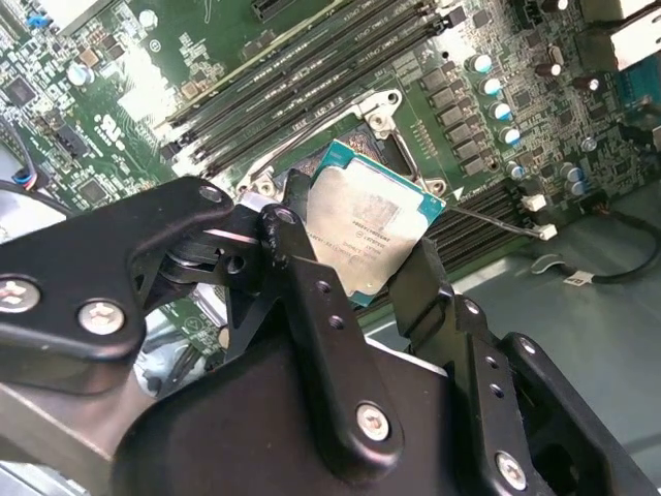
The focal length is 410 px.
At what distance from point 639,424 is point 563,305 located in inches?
2.87

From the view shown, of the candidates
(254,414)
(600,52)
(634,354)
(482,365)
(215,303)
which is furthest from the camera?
(215,303)

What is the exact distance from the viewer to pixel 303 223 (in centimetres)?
11.7

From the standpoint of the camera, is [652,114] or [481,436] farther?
[652,114]

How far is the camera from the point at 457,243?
0.815ft

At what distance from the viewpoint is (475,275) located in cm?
26.0

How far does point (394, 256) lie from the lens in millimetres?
148

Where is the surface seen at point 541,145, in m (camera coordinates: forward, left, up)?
(0.225, -0.118, 0.056)

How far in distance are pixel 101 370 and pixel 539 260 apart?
237 mm

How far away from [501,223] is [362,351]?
0.193m

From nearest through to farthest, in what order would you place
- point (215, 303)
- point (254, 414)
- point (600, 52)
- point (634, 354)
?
point (254, 414)
point (634, 354)
point (600, 52)
point (215, 303)

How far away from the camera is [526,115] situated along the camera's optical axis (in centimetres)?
21.8

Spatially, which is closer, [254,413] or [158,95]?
[254,413]

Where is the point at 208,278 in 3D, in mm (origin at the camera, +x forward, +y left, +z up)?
(103, 31, -8)

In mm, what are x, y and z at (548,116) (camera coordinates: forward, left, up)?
(218, -119, 70)

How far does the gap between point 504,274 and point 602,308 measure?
0.210 feet

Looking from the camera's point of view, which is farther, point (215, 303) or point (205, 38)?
point (215, 303)

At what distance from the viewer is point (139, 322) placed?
0.208ft

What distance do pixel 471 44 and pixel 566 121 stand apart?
69 mm

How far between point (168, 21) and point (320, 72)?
0.077 meters

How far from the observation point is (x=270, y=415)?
62 mm

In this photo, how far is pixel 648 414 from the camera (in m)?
0.144

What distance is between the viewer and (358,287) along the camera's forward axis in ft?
0.507
